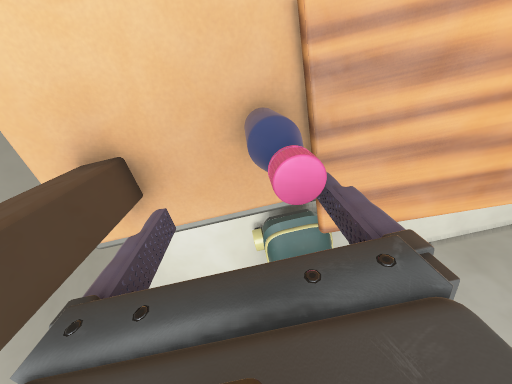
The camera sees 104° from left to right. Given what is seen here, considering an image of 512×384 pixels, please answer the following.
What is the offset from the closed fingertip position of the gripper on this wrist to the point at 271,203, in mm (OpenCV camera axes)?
(33, 9, 144)

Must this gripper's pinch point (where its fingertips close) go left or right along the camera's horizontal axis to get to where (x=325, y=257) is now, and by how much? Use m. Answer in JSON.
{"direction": "right", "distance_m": 0.032}

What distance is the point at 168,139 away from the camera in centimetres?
24.4

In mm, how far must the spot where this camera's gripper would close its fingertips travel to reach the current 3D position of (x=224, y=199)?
138

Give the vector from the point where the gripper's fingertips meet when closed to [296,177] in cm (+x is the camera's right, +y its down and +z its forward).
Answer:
(2.9, -1.4, -6.0)

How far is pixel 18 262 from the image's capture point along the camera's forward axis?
0.412ft

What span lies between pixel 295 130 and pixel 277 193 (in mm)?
63

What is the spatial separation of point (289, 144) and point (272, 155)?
0.037 ft

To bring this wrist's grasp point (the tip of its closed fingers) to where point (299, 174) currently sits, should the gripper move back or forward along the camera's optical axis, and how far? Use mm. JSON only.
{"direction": "back", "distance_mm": 60}

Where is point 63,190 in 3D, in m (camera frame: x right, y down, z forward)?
(-0.159, -0.001, 0.166)

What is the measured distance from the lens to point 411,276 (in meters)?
0.050

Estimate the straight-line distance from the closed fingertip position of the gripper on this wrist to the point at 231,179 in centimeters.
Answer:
12.5

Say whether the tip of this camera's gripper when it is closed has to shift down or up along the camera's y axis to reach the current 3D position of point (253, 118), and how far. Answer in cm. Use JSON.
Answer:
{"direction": "up", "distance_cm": 7.4}

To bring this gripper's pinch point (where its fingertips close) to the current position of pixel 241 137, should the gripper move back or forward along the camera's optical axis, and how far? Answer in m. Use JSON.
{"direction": "forward", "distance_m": 0.097}

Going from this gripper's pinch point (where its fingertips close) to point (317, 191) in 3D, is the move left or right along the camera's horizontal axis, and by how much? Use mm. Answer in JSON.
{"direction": "right", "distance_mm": 40}

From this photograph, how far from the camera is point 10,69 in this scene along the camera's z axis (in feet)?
0.665

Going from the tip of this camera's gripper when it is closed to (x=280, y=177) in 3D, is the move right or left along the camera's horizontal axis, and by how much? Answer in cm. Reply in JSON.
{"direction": "right", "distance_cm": 2.2}

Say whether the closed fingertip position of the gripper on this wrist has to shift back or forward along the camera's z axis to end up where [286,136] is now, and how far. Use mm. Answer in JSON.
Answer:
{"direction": "back", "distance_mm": 30}

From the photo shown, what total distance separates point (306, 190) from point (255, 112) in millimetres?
138

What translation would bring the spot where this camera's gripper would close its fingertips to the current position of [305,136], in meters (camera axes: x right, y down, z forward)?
(0.073, -0.078, 0.103)
